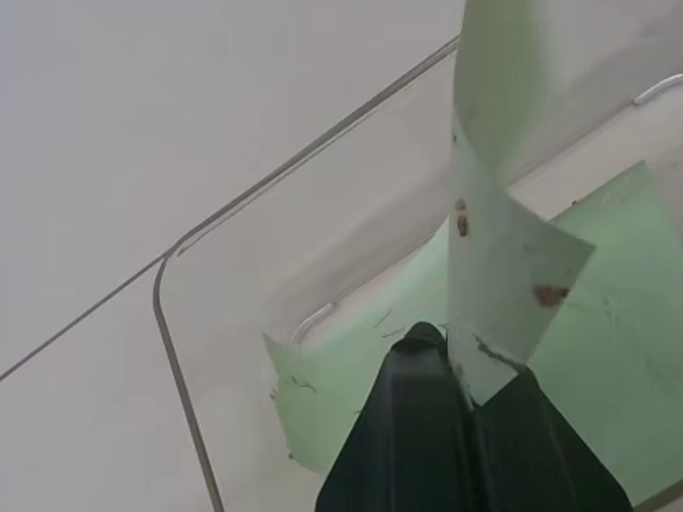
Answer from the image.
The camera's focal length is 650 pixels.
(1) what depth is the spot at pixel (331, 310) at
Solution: About 7.8 inches.
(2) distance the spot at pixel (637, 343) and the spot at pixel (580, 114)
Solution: About 2.7 inches.
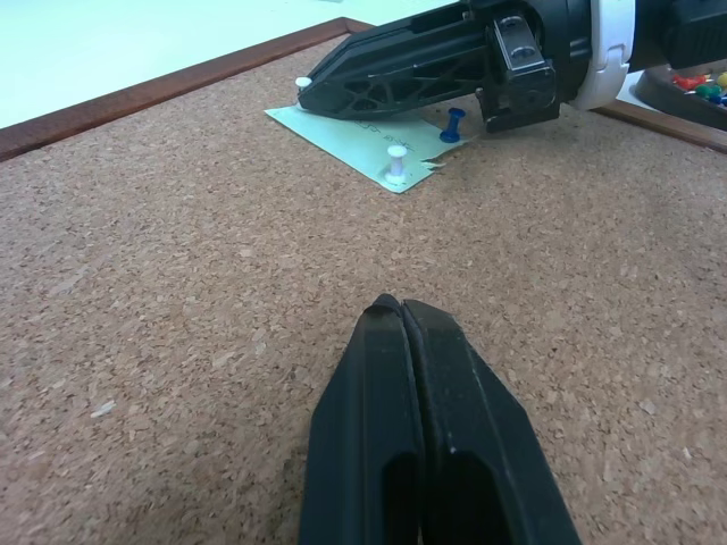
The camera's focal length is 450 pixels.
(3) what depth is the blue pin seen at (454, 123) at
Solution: About 7.0 inches.
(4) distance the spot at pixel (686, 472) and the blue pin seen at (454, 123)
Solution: About 5.4 inches.
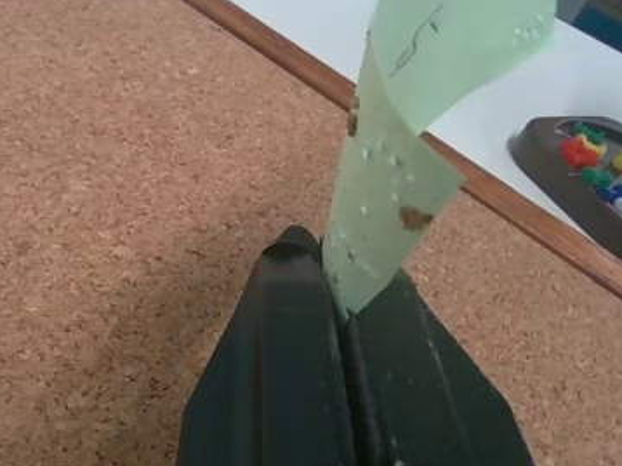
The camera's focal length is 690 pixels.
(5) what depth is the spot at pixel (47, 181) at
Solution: About 6.3 inches.
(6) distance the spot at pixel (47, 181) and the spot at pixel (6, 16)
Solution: About 3.2 inches.
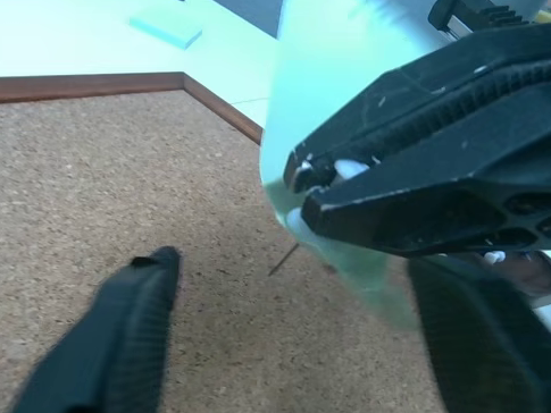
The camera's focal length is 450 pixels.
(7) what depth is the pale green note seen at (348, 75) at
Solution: About 3.5 inches.
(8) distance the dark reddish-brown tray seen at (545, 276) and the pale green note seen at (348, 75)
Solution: About 11.0 inches.
